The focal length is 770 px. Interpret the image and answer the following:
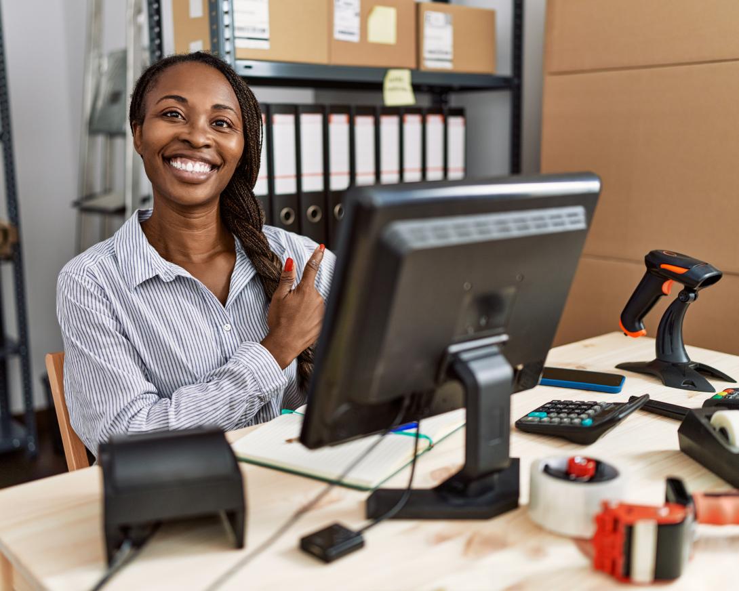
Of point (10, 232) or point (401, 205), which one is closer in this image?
point (401, 205)

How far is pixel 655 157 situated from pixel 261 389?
111 centimetres

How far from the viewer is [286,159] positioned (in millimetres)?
1915

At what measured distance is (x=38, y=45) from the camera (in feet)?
9.89

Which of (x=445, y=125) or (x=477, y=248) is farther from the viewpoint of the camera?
(x=445, y=125)

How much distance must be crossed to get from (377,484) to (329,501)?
6cm

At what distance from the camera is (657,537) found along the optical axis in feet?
2.27

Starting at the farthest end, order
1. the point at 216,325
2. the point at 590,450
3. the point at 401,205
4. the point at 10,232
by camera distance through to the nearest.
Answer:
the point at 10,232, the point at 216,325, the point at 590,450, the point at 401,205

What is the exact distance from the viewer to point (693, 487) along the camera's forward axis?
898 millimetres

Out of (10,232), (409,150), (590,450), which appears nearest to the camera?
(590,450)

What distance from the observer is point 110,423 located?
3.66 ft

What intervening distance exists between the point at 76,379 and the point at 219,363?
24 cm

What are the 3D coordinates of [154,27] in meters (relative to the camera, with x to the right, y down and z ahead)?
(-0.51, -0.64, 1.84)

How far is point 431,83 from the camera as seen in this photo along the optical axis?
2121 mm

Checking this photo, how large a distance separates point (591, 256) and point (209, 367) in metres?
1.09

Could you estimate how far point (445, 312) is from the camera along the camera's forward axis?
0.75 metres

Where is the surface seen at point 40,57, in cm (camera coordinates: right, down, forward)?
(-129, -93, 302)

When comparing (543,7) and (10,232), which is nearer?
(543,7)

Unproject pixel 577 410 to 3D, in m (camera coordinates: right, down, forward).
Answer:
(0.29, 0.16, 1.09)

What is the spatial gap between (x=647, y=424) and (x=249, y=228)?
2.56 ft

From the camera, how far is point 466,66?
86.2 inches

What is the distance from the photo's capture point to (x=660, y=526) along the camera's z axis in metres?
0.69

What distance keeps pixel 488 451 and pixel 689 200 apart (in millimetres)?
1148
